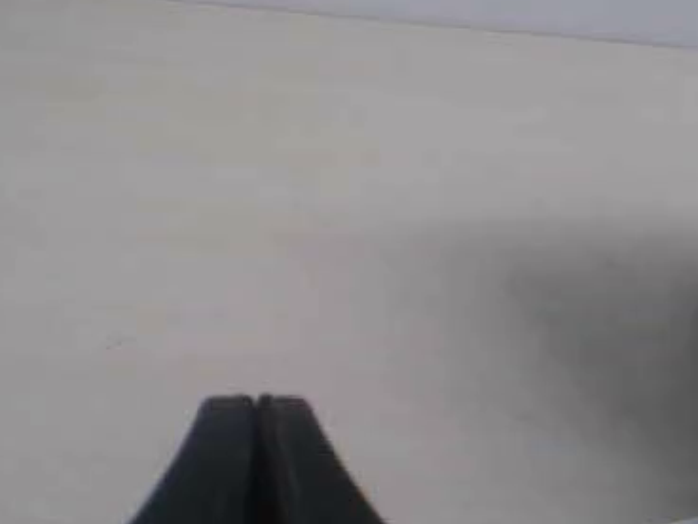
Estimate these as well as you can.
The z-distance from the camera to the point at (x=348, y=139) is 52.6 cm.
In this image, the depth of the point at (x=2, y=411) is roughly 33.1 cm.
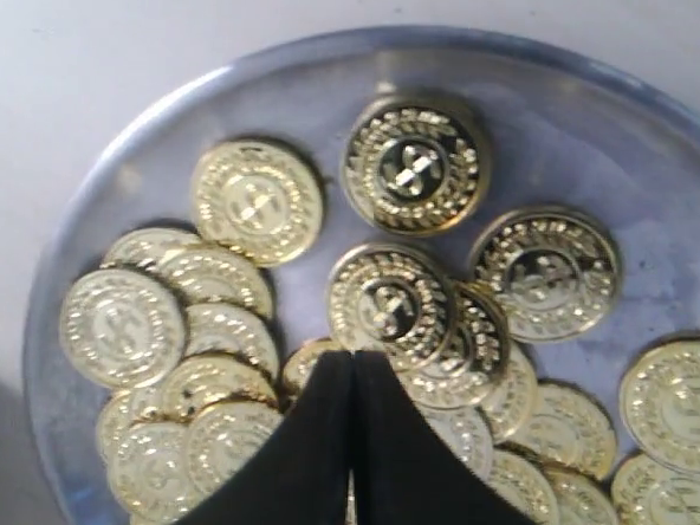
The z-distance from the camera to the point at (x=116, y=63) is 14.5 cm.
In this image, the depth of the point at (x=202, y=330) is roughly 15.6 cm.
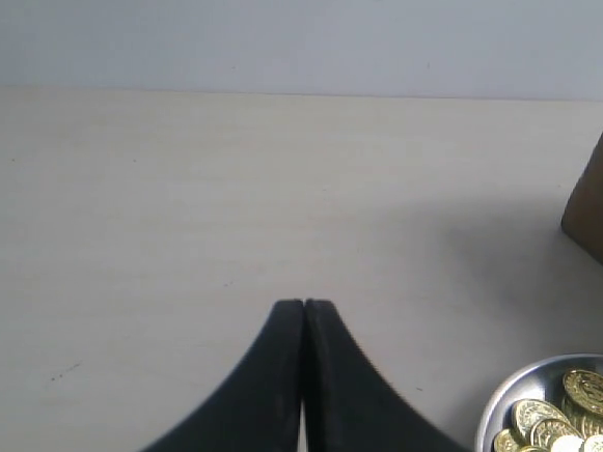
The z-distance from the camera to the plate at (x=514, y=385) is 30.3 cm.
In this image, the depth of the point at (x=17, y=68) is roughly 61.5 cm.
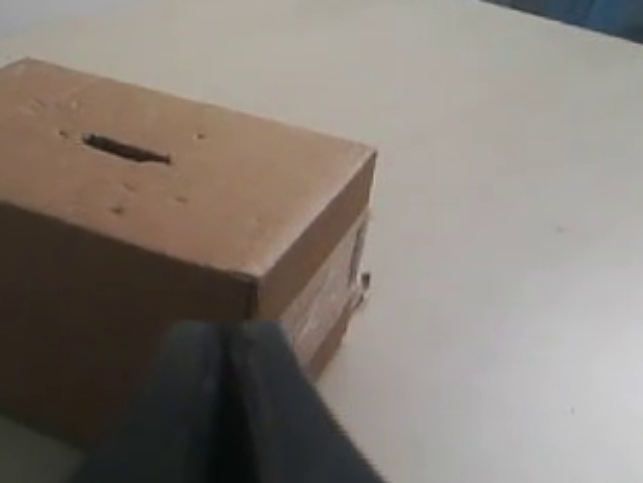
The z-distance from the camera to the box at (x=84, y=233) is 36.7 cm.
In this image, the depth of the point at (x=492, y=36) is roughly 92.3 cm.
